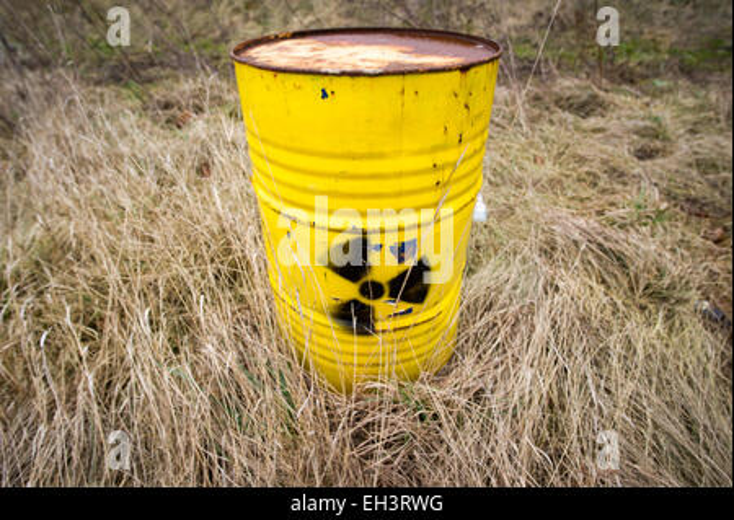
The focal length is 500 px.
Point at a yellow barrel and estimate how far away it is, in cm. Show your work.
Pixel: (366, 188)
Opposite edges: (366, 31), (369, 377)
Apparent size = sqrt((369 - 366)^2 + (377 - 31)^2) = 346 px
True size: about 80.7 cm
Distance = focal length * true size / apparent size = 500 * 80.7 / 346 = 116.6 cm
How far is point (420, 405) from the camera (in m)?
1.46
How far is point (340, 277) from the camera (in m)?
1.26
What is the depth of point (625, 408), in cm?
156.8
